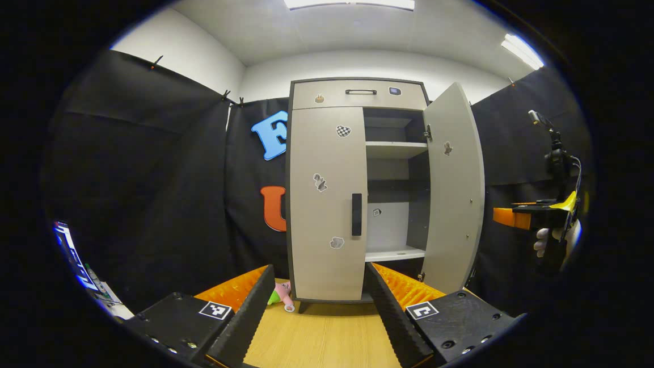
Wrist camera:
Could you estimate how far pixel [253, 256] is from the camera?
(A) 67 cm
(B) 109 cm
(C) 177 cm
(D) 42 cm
(B)
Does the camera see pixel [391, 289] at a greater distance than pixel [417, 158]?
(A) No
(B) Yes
(A)
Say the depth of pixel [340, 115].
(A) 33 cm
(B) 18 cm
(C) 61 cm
(C)
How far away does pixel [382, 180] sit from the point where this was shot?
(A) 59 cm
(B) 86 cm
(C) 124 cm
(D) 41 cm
(B)
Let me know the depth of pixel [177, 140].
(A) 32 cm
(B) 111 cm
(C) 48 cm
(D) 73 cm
(D)
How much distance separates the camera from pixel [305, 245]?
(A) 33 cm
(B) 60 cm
(B)
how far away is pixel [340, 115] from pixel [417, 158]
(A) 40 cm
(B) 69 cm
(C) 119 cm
(A)
